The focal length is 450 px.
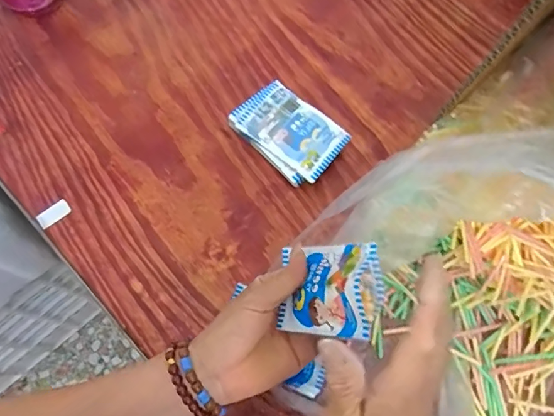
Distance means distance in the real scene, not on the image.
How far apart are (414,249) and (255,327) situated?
0.502 ft

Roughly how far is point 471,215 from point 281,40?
30.1cm

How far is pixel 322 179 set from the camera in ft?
1.56

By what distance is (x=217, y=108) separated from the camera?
0.50 m

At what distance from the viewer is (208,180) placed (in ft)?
1.56

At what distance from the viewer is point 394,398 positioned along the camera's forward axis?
24.9 cm

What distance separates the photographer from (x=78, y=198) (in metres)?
0.47

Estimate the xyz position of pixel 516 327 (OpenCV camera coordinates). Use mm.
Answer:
(225, 112, 420)

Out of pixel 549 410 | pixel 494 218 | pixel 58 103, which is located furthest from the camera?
pixel 58 103

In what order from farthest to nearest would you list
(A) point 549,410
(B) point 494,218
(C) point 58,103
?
1. (C) point 58,103
2. (A) point 549,410
3. (B) point 494,218

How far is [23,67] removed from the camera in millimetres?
521

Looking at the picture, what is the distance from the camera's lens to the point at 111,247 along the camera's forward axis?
452mm

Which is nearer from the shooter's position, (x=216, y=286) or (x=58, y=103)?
(x=216, y=286)

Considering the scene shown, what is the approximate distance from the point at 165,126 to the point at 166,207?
9.4 cm

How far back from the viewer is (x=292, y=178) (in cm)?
46.0

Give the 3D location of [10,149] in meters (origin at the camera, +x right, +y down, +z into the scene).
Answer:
(-0.285, -0.063, 0.481)

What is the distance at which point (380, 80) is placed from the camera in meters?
0.52

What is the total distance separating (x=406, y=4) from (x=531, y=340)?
408 millimetres

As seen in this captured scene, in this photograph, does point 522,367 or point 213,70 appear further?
point 213,70

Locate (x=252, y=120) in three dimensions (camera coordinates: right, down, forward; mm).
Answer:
(-25, -91, 470)

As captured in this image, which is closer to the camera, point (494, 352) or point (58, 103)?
point (494, 352)

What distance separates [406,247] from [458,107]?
0.471 feet

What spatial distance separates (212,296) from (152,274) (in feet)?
0.21
